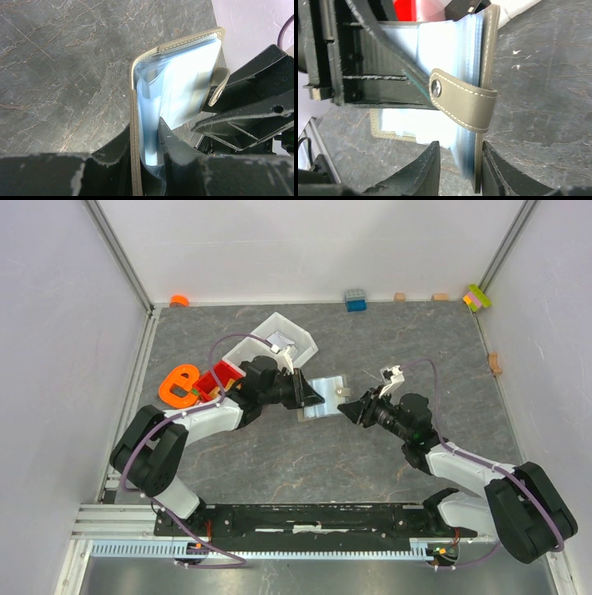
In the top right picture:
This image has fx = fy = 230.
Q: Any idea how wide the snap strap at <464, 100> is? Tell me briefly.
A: Approximately 2.1 cm.
